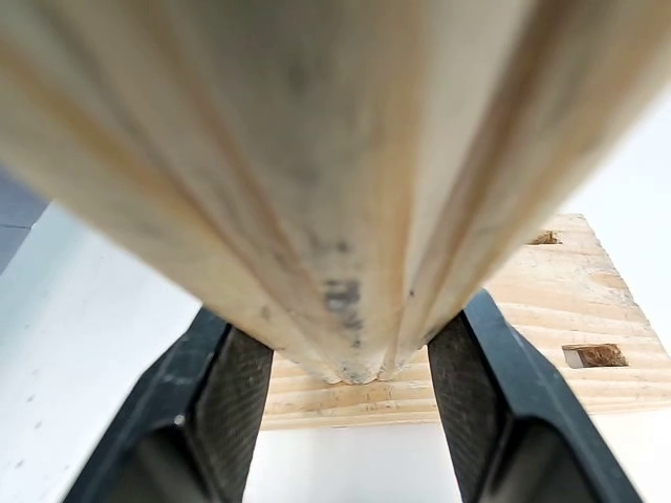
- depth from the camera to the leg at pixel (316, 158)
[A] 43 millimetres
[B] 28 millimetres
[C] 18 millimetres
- A
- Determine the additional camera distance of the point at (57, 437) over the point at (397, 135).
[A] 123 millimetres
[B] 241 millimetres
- A
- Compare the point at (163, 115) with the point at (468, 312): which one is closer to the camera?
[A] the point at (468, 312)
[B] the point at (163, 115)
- B
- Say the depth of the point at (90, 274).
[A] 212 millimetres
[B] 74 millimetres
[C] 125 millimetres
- A
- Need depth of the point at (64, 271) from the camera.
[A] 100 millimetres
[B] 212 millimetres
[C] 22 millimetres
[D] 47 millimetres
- B
